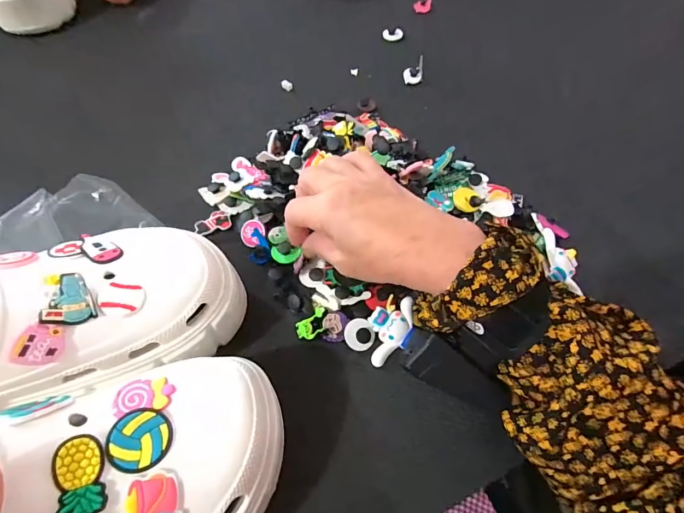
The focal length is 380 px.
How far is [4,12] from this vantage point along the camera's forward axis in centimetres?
48.0

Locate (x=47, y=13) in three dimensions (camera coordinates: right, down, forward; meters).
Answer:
(-0.376, -0.311, 0.489)

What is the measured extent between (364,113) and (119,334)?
12.76 inches

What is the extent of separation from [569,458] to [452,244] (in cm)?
14.1

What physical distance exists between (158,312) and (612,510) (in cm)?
28.7

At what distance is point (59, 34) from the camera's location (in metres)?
0.513

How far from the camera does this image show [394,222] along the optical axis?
9.22 inches

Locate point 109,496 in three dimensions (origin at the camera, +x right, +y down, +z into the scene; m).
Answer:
(-0.104, 0.108, 0.171)

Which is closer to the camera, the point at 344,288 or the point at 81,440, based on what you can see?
the point at 81,440

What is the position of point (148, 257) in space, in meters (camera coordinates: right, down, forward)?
(-0.124, 0.000, 0.245)

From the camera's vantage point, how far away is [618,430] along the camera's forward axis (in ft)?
0.702

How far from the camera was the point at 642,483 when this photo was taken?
213 mm

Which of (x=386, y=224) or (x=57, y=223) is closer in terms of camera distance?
(x=386, y=224)

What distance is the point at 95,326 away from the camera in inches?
8.34

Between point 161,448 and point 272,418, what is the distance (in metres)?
0.058

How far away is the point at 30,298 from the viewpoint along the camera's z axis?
7.95 inches

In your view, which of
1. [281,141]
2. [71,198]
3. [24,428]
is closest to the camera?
[24,428]

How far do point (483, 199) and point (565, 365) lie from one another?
0.545ft

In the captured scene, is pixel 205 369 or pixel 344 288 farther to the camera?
pixel 344 288

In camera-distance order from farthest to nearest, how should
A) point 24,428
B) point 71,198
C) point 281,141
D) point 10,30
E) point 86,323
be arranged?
point 10,30 → point 281,141 → point 71,198 → point 86,323 → point 24,428

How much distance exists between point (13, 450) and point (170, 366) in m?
0.068

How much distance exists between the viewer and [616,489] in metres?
0.216

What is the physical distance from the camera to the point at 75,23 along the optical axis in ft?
1.704
